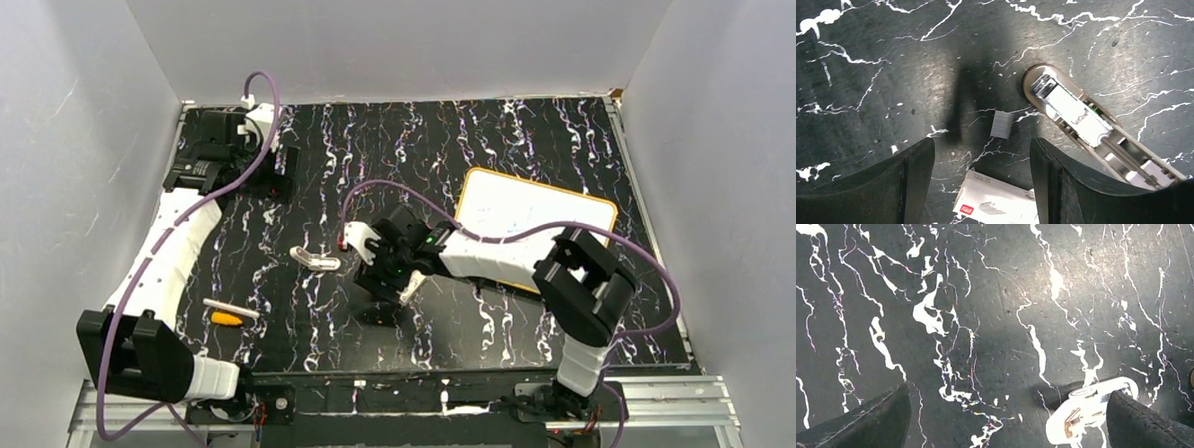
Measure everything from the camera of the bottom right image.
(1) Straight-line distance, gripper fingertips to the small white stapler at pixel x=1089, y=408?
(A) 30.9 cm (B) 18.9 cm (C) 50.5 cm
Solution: B
